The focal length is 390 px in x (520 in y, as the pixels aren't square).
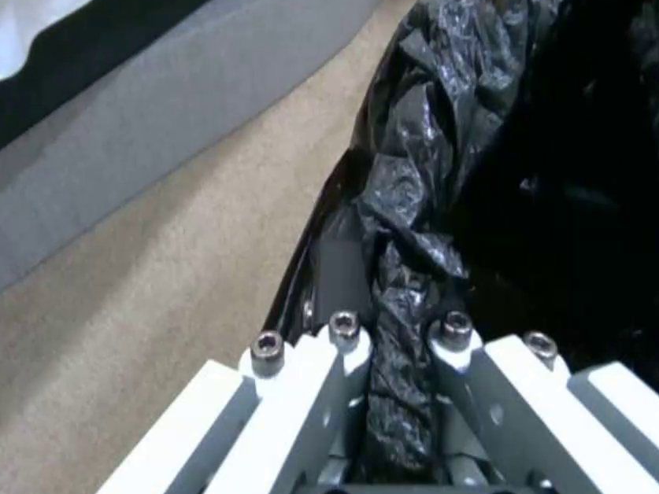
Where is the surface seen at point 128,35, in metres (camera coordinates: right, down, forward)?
(-0.237, -0.188, 0.452)

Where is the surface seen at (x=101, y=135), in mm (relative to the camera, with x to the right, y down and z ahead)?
(-295, -109, 500)

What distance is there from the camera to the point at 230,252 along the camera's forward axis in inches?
22.98

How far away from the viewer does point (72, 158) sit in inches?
19.11

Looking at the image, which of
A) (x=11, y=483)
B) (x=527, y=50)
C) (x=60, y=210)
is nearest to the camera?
(x=527, y=50)

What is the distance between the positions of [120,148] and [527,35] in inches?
20.86

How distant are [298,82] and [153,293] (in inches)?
16.81

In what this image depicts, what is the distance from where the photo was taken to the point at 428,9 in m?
0.15

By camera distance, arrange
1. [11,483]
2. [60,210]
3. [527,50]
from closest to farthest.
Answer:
[527,50] < [11,483] < [60,210]

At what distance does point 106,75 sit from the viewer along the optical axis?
463mm

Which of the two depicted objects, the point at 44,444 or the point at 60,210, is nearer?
the point at 44,444

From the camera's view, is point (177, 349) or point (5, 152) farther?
point (177, 349)

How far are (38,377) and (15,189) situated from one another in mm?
169

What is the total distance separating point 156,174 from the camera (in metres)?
0.61

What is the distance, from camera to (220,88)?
62.5 cm

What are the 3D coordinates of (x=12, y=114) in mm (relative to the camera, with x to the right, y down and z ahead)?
(-300, -95, 367)

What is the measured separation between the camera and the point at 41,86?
1.244 feet

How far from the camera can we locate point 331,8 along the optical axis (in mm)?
762

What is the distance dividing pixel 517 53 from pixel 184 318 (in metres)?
0.48

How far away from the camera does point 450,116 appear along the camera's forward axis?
0.14 m

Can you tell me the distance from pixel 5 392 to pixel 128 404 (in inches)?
5.41

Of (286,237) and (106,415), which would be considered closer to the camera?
(106,415)

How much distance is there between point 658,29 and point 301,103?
65.2 centimetres
